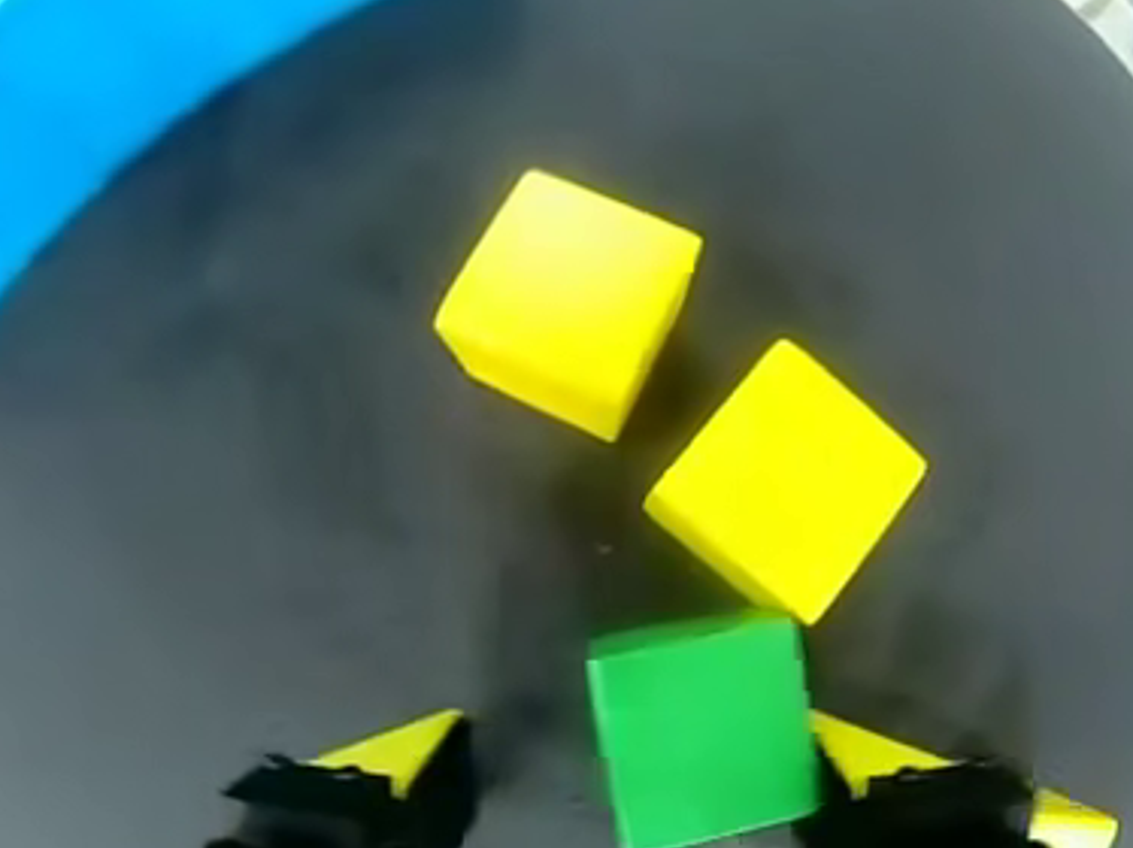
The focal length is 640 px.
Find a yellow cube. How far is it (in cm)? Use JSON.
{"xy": [786, 492], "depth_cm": 8.5}
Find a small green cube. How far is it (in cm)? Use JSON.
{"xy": [698, 698], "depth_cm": 8.1}
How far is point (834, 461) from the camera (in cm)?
8.5
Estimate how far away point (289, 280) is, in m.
0.110
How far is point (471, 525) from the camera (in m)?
0.107
